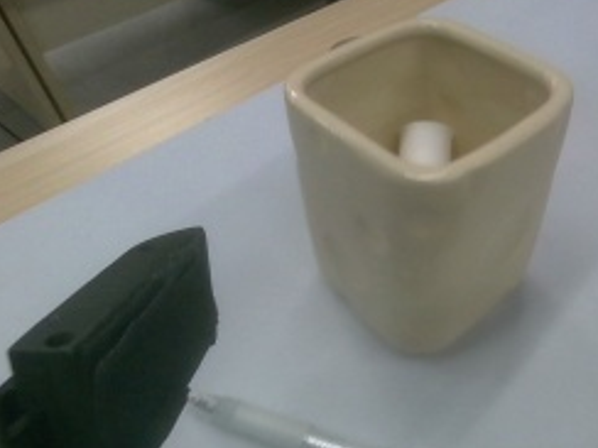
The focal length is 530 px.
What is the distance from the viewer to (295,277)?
26.6 centimetres

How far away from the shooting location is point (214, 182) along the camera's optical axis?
0.322 meters

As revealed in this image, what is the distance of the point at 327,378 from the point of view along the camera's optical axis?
0.746 ft

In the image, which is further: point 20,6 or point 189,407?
point 20,6

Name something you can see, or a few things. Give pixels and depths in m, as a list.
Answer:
- cup (430, 182): 0.146 m

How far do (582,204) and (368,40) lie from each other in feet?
0.512

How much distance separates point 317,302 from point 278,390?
4.5 cm

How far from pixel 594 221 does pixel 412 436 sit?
151 mm

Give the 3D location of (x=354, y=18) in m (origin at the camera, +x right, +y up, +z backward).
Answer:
(0.051, 0.189, -0.484)

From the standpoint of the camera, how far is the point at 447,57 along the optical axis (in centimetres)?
20.9

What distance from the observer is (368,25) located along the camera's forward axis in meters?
0.473

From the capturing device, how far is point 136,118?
41.4 cm

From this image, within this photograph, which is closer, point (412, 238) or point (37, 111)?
point (412, 238)

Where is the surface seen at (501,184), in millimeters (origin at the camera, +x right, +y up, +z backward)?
(64, 12, -160)

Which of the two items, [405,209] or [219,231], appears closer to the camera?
[405,209]

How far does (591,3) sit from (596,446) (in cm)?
37.8

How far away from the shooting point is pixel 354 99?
21.0 cm

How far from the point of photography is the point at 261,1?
6.433 feet
